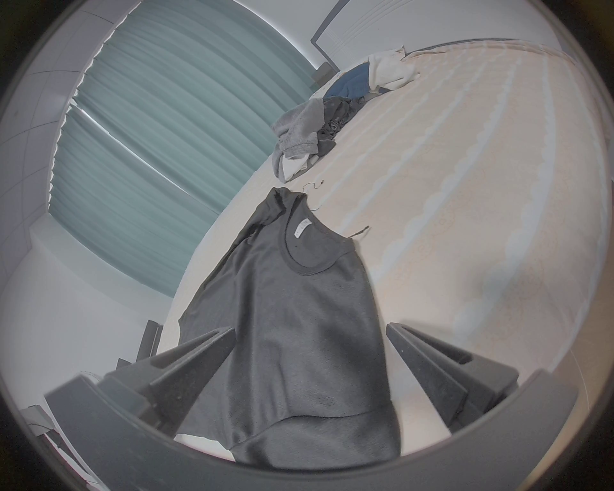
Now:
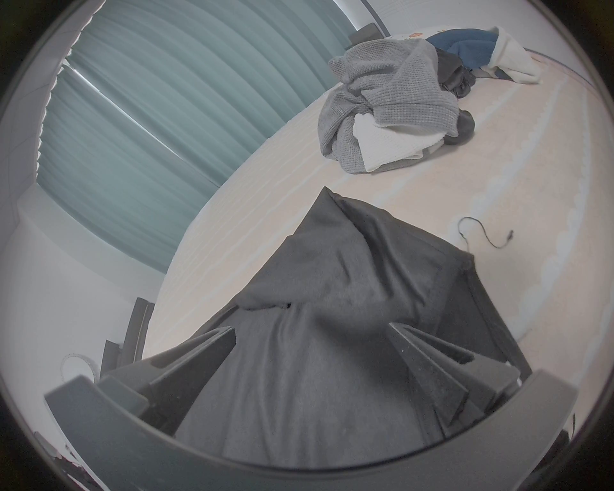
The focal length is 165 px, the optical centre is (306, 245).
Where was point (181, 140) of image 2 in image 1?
[185, 177]
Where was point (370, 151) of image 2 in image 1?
[286, 171]
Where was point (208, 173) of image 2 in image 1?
[210, 204]
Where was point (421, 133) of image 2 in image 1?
[301, 157]
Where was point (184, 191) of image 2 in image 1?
[190, 220]
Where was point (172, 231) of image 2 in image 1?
[180, 257]
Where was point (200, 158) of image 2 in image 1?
[203, 191]
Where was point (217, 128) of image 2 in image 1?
[215, 166]
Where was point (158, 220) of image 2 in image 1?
[167, 247]
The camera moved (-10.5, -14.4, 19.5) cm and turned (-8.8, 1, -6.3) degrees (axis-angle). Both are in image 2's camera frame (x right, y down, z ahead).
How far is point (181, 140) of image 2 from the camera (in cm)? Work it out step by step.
In image 1: (185, 177)
Lens distortion: too large to triangulate
Depth by eye ≈ 97.5 cm
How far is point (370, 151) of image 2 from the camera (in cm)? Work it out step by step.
In image 1: (286, 171)
Lens distortion: too large to triangulate
Depth by eye ≈ 16.5 cm
